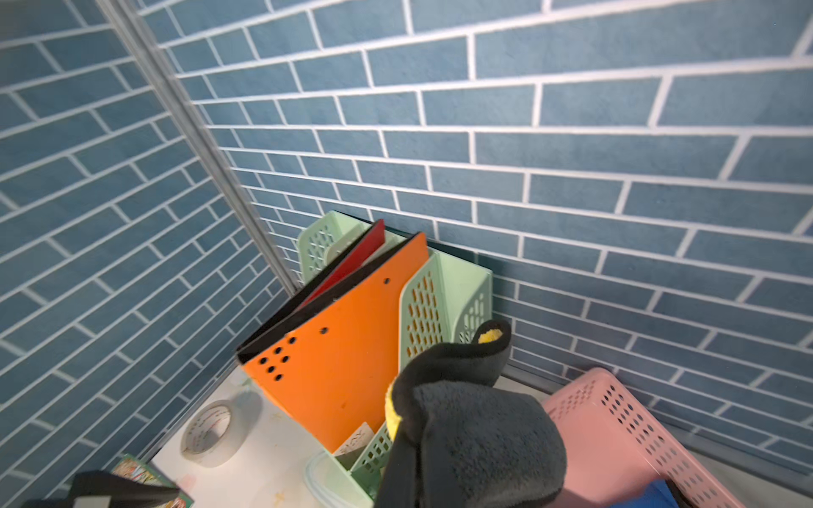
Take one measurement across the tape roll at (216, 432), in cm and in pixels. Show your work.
Actual span ~ 10.8 cm
Edges: (194, 416), (233, 455)
Span in the image = sqrt((233 - 194)**2 + (455 - 416)**2) = 55 px
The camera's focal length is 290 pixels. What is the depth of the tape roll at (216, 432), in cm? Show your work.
Depth = focal length * actual span / span in the image = 290 * 10.8 / 55 = 56.9 cm
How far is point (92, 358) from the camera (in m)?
0.504
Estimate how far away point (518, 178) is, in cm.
32.6
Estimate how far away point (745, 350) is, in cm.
32.3
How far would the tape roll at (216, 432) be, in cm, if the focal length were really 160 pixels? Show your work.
Depth = focal length * actual span / span in the image = 160 * 10.8 / 55 = 31.4 cm
